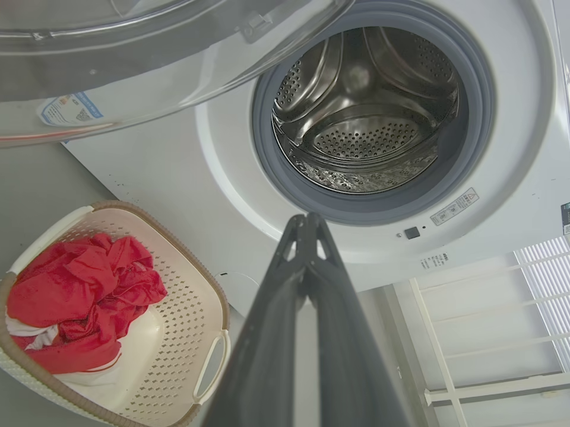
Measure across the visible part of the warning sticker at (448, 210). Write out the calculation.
Physical size ~ 8.2 cm
Edge pixels: (433, 222), (475, 192)
Size in pixels = sqrt((475 - 433)**2 + (222 - 192)**2) = 52 px
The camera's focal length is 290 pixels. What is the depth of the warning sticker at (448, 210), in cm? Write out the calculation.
Depth = focal length * physical size / size in pixels = 290 * 8.2 / 52 = 45.7 cm
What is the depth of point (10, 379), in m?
0.360
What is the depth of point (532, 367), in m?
1.440
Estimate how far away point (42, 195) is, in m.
0.469
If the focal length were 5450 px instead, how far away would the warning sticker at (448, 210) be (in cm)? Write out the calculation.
Depth = focal length * physical size / size in pixels = 5450 * 8.2 / 52 = 859.4 cm
